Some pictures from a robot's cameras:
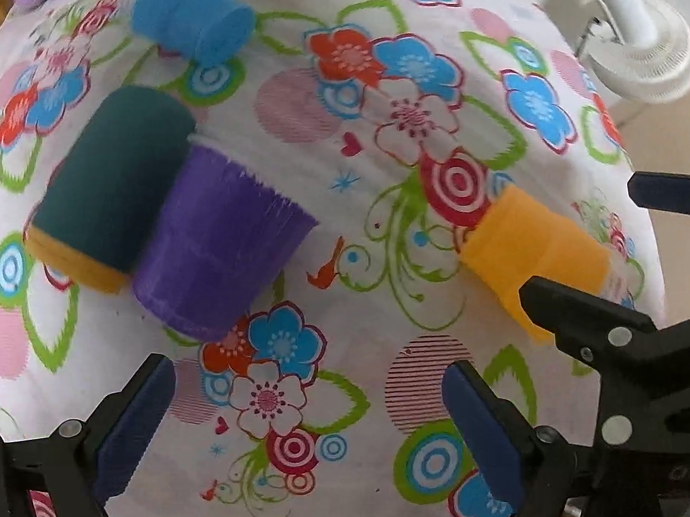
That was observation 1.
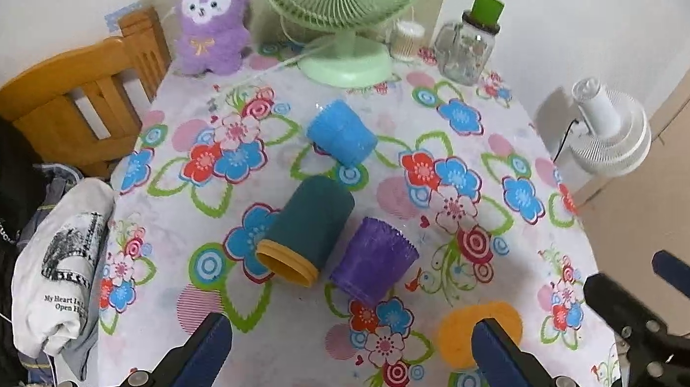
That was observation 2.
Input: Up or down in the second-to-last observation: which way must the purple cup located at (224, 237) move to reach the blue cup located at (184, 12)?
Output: up
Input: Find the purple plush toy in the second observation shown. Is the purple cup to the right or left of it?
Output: right
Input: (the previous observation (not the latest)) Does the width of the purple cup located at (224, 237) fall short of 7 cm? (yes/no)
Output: yes
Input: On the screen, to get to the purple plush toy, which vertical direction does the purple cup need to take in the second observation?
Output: up
